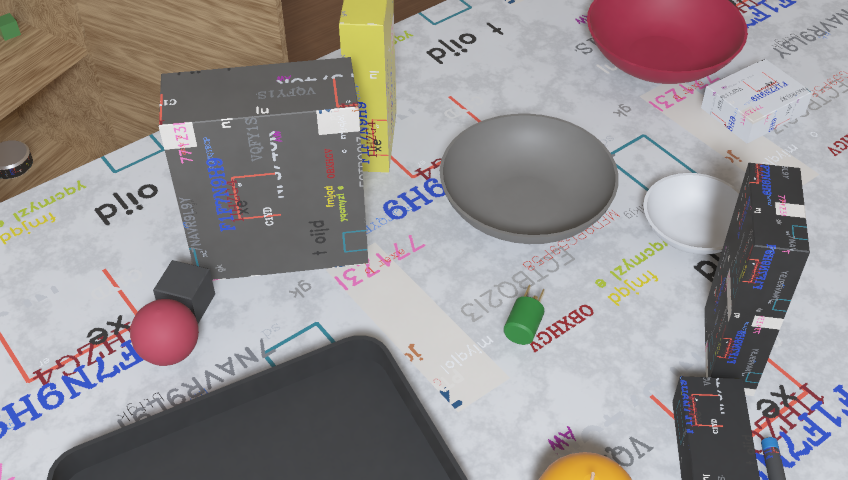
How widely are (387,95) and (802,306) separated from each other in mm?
415

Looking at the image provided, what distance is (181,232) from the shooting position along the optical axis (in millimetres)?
993

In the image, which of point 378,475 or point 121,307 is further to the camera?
point 121,307

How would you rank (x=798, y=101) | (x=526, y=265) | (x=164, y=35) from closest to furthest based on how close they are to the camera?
(x=526, y=265), (x=798, y=101), (x=164, y=35)

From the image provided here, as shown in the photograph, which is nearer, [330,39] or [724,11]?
[724,11]

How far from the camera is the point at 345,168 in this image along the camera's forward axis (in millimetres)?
875

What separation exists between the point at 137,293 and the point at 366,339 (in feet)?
0.726

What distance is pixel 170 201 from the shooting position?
3.349ft

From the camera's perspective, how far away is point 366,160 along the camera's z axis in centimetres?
103.5

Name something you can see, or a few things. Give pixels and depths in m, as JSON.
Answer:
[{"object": "box", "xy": [756, 274], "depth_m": 0.762}]

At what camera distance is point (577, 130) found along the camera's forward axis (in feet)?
3.377

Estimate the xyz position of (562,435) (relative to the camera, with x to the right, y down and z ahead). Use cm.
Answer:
(10.9, 15.4, 84.3)

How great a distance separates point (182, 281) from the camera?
906 millimetres

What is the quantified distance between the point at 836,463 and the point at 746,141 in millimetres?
367

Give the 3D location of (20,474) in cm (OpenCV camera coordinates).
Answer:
(-31.1, 18.1, 82.1)

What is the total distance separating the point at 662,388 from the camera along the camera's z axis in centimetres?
87.3

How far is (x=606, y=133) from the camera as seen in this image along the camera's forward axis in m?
1.084

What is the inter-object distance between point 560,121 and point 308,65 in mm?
285
